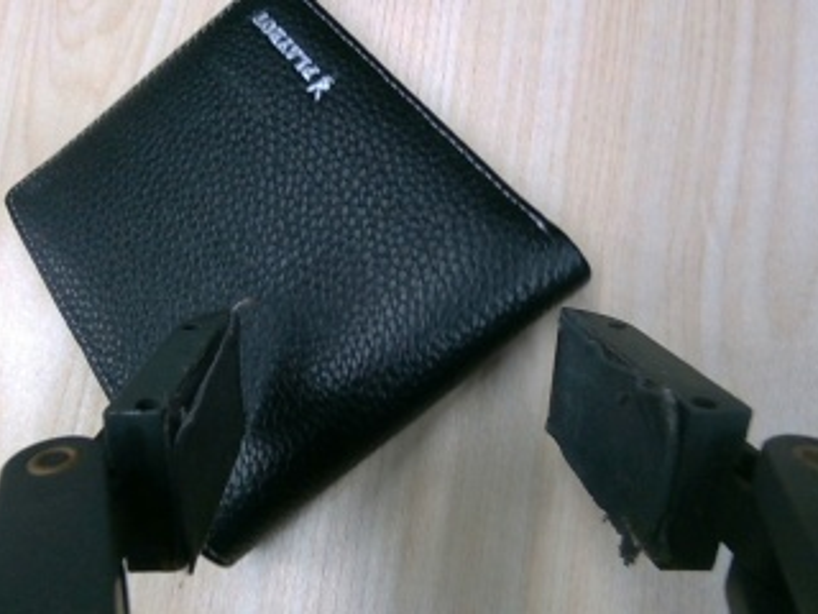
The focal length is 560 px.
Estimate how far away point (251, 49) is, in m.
0.136
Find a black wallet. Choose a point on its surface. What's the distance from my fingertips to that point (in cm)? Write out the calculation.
Where the fingertips would meet: at (400, 344), depth ~ 11.4 cm
Black wallet: at (267, 185), depth ~ 13.0 cm
Forward = object depth - fingertip depth = 13.0 - 11.4 = 1.6 cm
Right of the fingertips ~ -3.0 cm
Down from the fingertips ~ -3.6 cm
Total distance = sqrt(forward**2 + right**2 + down**2) = sqrt(1.6**2 + (-3.0)**2 + (-3.6)**2) = 5.0 cm
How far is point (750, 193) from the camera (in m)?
0.114
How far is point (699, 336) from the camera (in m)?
0.112
